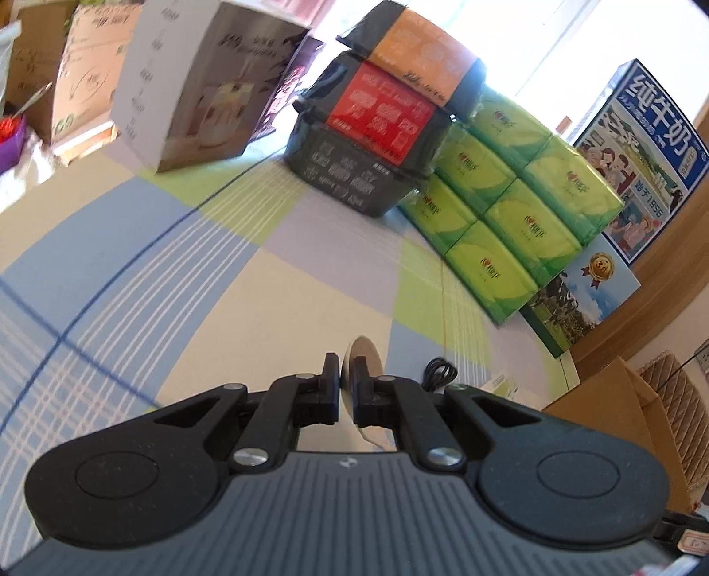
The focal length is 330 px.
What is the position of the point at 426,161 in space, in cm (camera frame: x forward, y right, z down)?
(38.6, 9.8, -15.1)

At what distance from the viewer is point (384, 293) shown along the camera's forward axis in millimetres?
345

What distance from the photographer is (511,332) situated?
448mm

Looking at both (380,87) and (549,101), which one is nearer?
(380,87)

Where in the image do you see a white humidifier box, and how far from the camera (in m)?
(200,84), 0.230 m

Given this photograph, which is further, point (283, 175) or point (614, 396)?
point (283, 175)

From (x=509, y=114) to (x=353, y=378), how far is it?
0.42 m

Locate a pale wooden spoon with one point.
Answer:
(366,355)

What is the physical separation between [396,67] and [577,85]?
157.3 centimetres

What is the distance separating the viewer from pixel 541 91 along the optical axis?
3.956 feet

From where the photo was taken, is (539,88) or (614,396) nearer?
(614,396)

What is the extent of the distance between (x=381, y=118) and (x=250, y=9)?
19.2 cm

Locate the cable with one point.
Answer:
(439, 373)

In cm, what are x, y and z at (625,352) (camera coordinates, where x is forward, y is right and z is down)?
(71.3, 83.0, 21.1)

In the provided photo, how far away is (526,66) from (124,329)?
1.80 m

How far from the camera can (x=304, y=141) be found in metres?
0.37

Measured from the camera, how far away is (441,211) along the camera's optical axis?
46.4 cm

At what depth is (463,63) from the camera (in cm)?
29.9

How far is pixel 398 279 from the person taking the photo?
37.5cm

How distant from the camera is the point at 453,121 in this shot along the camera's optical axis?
361 mm
